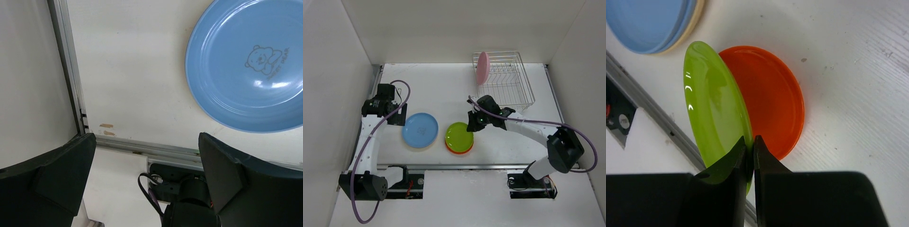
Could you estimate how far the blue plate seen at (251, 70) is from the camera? Around 26.0 centimetres.
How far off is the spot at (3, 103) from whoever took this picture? Around 30.1 centimetres.
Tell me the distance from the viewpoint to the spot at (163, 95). Its depth is about 32.4 centimetres.
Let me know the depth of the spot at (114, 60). The depth is 32.2 centimetres.
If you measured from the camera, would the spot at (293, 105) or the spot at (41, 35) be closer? The spot at (293, 105) is closest.
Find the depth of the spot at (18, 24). 31.4 centimetres from the camera.
